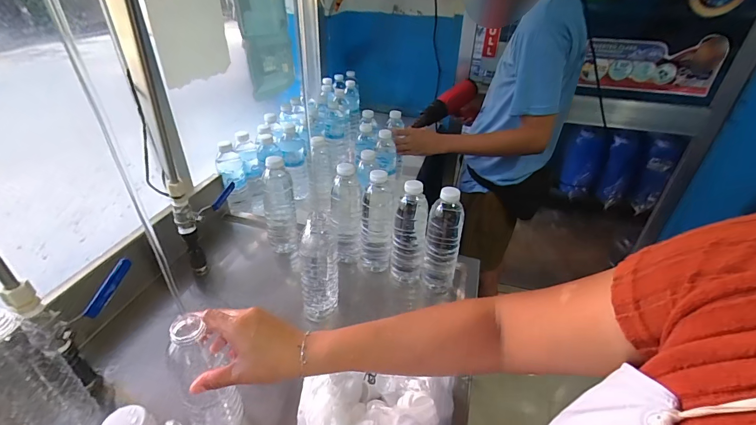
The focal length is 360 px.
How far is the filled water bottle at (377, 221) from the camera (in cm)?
69.8
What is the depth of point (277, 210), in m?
0.699
